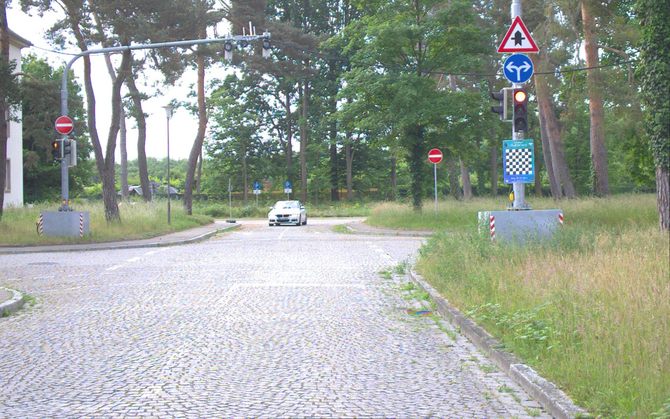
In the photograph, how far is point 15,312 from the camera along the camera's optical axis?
54.6 feet

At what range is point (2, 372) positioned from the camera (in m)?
10.8

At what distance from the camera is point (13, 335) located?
13923mm

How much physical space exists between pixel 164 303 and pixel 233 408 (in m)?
8.36

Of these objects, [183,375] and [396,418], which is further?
[183,375]

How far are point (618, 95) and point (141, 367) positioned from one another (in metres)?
37.9

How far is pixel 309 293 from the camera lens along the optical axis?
18.7m

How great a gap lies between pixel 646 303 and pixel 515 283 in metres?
6.31

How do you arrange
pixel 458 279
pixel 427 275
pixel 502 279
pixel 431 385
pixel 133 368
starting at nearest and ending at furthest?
pixel 431 385 < pixel 133 368 < pixel 502 279 < pixel 458 279 < pixel 427 275

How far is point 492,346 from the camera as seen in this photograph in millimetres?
12300

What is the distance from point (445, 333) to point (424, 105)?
3795 cm

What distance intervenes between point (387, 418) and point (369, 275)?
14.6m

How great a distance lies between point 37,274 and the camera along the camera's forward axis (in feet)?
83.2

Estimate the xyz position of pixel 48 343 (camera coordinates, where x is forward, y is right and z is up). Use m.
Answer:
(12.76, -3.04, -1.46)

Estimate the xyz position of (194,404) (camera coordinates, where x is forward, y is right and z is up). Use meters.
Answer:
(8.73, -1.01, -1.44)

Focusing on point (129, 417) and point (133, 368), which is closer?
point (129, 417)

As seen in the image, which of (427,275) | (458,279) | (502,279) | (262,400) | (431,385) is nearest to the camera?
(262,400)

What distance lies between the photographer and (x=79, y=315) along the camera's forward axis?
16.0m

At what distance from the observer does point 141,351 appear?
11706 millimetres

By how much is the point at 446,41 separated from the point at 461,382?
1760 inches

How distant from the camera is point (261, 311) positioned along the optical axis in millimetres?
15609

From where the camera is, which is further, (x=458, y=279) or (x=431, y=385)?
(x=458, y=279)

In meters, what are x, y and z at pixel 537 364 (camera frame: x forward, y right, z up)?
(10.55, 1.81, -1.39)
